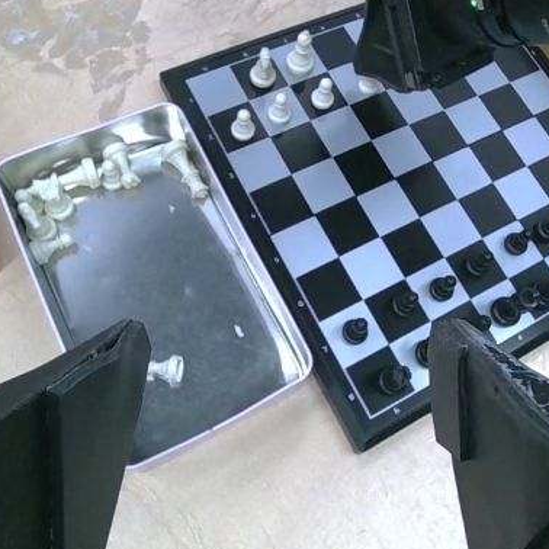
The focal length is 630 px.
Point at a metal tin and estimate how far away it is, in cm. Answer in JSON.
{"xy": [163, 269], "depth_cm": 39.3}
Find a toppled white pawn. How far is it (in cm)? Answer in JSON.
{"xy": [176, 153], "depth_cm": 40.8}
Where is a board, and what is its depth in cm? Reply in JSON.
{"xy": [381, 189], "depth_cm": 42.4}
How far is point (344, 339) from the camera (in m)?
0.381
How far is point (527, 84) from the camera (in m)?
0.479
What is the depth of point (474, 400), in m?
0.117
